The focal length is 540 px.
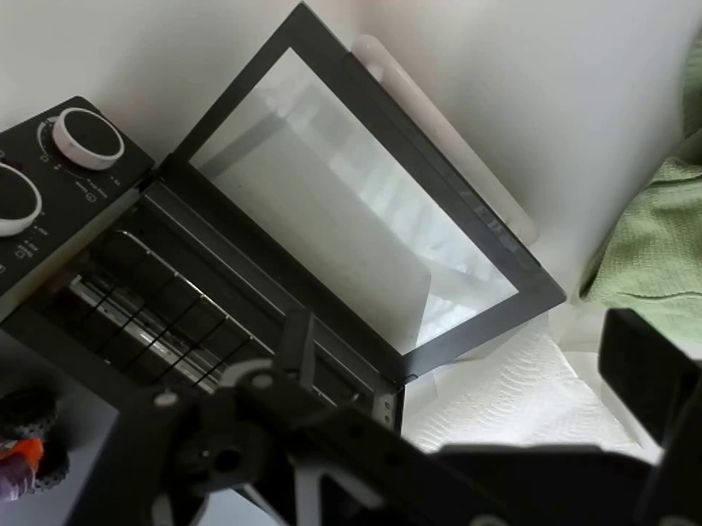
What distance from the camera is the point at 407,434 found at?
0.509m

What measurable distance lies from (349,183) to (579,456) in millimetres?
357

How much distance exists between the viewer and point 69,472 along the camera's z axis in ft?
1.051

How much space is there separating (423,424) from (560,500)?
17.10 inches

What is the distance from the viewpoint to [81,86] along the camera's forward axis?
43.3 centimetres

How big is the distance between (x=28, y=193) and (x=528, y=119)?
0.345 m

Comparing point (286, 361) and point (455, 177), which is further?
point (455, 177)

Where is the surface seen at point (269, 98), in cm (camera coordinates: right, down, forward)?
(-5.6, -11.3, 37.1)

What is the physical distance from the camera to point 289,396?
0.362ft

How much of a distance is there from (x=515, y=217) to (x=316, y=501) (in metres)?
0.352

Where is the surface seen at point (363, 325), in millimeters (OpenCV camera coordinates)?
(11, 56, 482)

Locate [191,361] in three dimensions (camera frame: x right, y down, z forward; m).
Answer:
(-0.141, 0.087, 0.476)

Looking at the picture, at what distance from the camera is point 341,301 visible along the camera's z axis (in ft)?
1.562

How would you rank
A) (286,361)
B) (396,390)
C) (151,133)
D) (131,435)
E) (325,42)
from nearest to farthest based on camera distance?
1. (131,435)
2. (286,361)
3. (325,42)
4. (151,133)
5. (396,390)

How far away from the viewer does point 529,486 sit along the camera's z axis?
87mm

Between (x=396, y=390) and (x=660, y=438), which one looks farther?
(x=396, y=390)

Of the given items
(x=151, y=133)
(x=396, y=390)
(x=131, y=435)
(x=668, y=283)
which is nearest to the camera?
(x=131, y=435)

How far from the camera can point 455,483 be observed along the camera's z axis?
0.077 m

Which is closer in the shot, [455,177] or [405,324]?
[455,177]

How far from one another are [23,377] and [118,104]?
24.1 centimetres

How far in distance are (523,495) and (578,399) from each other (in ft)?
1.343

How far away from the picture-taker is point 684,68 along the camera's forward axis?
388 mm

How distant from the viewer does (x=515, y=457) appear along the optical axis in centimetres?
9.4
